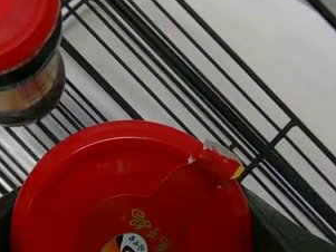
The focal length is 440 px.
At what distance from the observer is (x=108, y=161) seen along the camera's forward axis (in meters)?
0.11

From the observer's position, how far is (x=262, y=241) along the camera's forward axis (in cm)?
11.4

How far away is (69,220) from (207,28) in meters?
0.40

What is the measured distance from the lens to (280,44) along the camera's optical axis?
502 millimetres

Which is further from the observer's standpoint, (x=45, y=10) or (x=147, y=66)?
(x=147, y=66)

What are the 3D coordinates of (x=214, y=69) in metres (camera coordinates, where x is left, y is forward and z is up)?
(-0.050, 0.480, 0.061)

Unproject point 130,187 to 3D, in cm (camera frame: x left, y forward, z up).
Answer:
(1.0, 11.2, -1.6)

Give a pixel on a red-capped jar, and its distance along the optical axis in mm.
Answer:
[131,240], 113 mm

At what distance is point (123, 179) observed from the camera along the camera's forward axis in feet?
0.37

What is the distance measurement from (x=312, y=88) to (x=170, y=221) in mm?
425

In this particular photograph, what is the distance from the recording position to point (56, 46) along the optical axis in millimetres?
197

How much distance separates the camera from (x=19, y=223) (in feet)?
0.37

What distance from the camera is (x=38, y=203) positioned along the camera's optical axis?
111 millimetres

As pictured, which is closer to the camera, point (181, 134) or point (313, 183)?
point (181, 134)

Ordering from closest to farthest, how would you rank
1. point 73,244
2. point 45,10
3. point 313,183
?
point 73,244 < point 45,10 < point 313,183

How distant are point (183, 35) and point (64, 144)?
15.07 inches

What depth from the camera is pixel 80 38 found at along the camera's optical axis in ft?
1.49

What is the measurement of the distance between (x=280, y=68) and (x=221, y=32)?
77 millimetres
